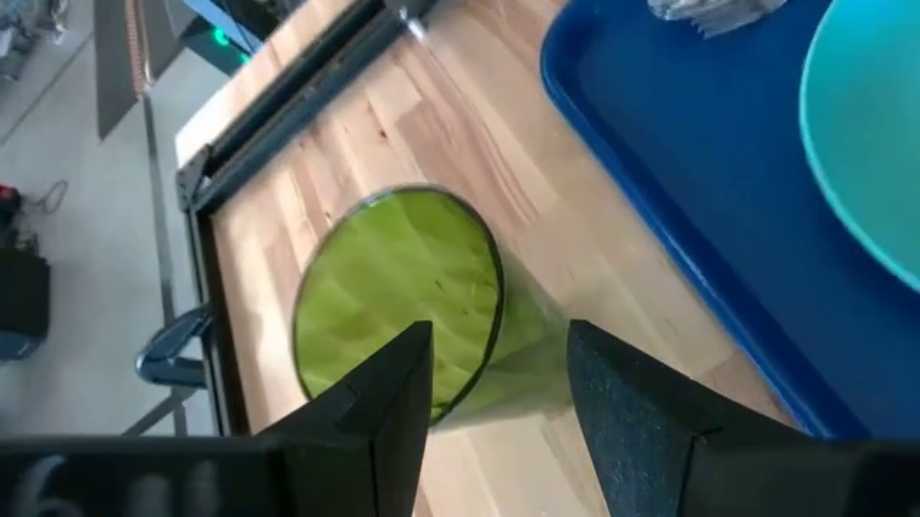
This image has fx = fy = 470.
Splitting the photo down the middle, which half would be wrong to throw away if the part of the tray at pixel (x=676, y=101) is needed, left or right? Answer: Right
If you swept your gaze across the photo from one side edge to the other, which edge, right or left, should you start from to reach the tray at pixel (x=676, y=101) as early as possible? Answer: Right
